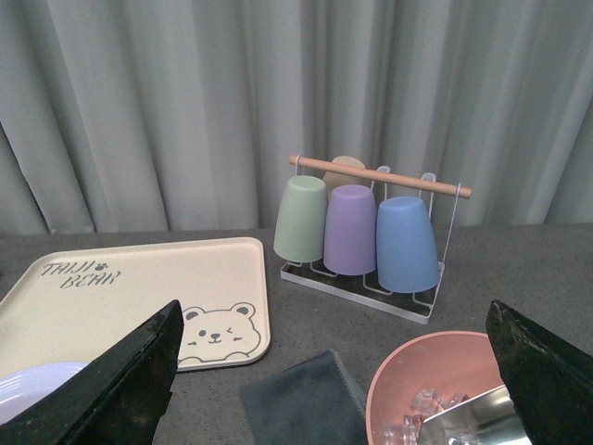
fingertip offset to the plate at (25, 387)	11.6 inches to the left, 10.6 inches down, 6.8 inches forward
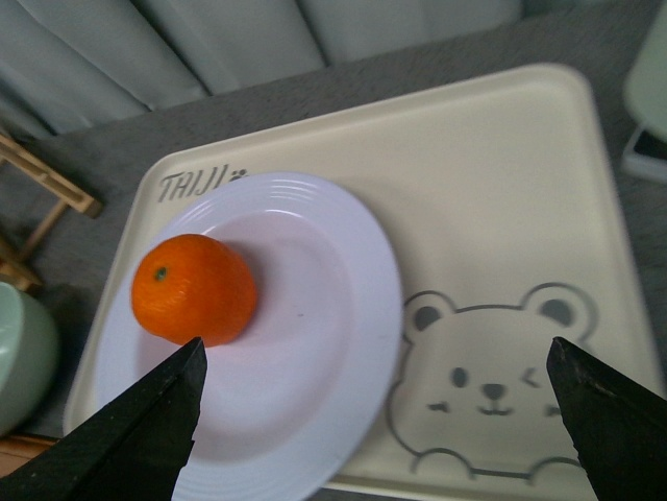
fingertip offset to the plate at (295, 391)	1.3 inches to the left, 5.2 inches down, 4.1 inches forward
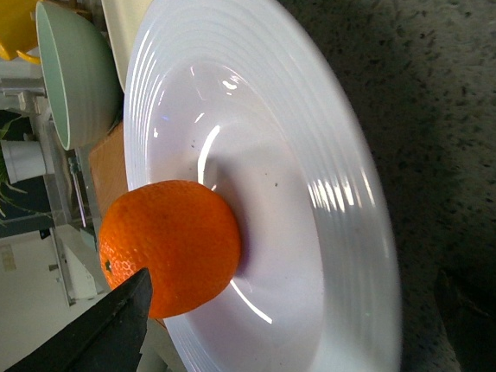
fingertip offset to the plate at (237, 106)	0.7 inches to the left, 1.1 inches up, 3.2 inches forward
